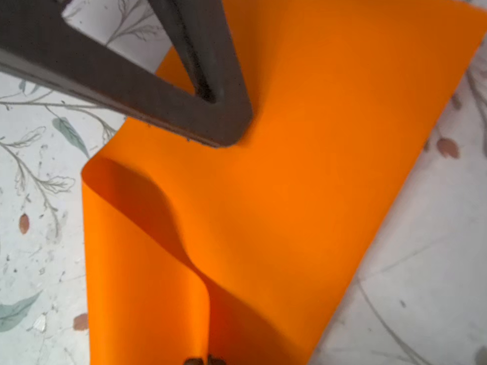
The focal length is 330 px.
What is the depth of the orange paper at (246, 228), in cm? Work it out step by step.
True size ~ 9.9 cm
Endpoints: (100, 151), (349, 283)
Apparent size = sqrt((349 - 100)**2 + (283 - 151)**2) = 282 px
Distance from the camera = focal length * true size / apparent size = 330 * 9.9 / 282 = 11.6 cm
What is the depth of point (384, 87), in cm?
10.0
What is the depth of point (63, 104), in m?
0.150
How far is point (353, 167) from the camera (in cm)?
9.8
